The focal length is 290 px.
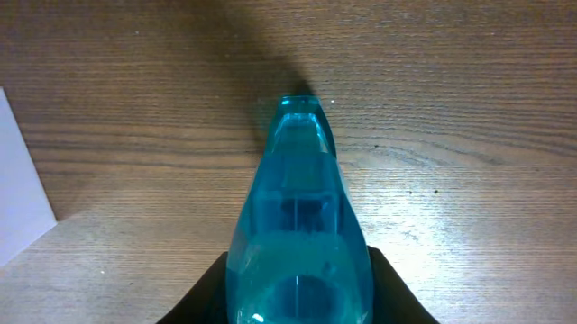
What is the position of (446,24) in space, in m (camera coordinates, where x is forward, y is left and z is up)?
(0.165, -0.092, 0.078)

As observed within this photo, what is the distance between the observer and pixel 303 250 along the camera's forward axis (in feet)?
0.210

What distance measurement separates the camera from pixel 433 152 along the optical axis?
0.193 m

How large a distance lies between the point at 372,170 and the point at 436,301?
0.138 metres

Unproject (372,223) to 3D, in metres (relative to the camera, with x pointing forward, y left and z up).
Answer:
(0.215, -0.064, -0.046)

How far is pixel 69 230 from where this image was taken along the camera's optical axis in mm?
222

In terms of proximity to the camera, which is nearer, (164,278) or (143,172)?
(143,172)

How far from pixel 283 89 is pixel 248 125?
0.106 feet

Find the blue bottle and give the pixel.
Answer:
[297, 181]

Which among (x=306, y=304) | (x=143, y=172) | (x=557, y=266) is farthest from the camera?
(x=557, y=266)

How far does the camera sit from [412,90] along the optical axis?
0.586ft

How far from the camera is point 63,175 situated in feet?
0.669

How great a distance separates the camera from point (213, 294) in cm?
6.6

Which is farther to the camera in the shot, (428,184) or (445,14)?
(428,184)

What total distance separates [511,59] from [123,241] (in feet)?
0.955

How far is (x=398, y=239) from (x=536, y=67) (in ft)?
0.461

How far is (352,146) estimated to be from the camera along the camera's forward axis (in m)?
0.192

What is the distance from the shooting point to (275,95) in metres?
0.181
